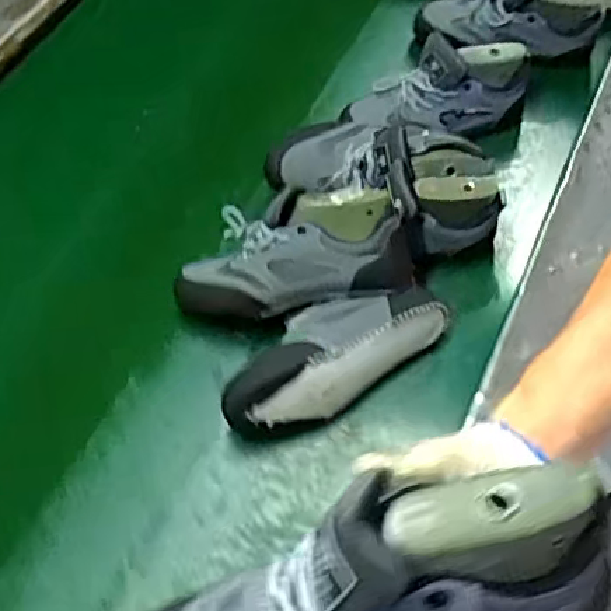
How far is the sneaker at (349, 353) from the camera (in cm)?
87.7
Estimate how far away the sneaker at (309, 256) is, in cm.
88.1
